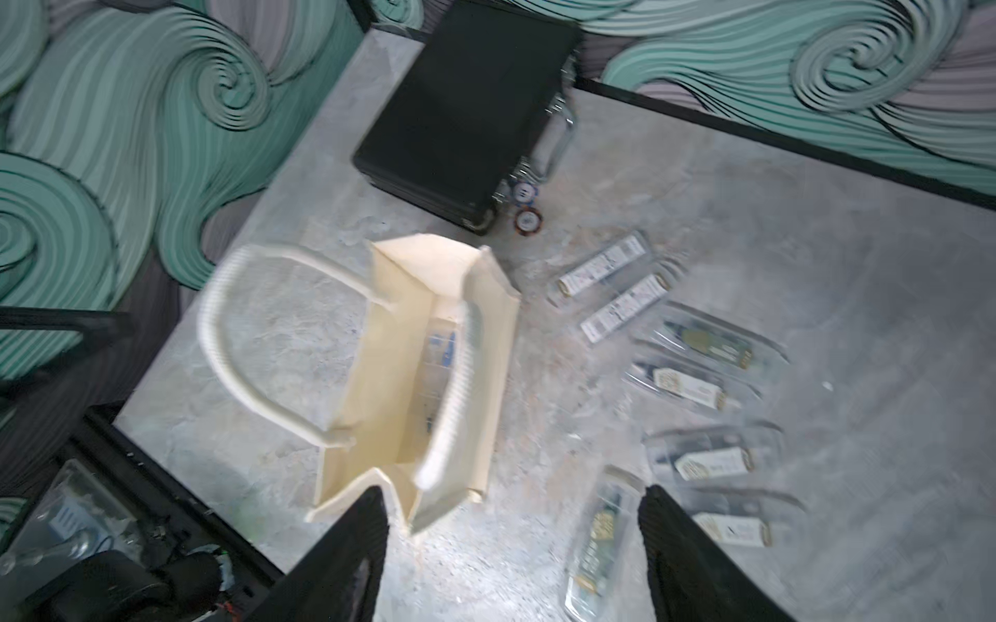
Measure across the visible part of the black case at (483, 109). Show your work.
Real size ≈ 21.3 cm
Edges: (410, 69), (538, 139)
Size in pixels = √((538 - 410)² + (139 - 69)²) = 146 px
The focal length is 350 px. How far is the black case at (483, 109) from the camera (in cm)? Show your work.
Depth = focal length · real size / size in pixels = 350 · 21.3 / 146 = 51.1 cm
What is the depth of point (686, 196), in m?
0.465
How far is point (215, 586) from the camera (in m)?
0.387
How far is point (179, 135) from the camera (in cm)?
48.4
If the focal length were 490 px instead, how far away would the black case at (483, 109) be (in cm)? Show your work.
Depth = focal length · real size / size in pixels = 490 · 21.3 / 146 = 71.5 cm
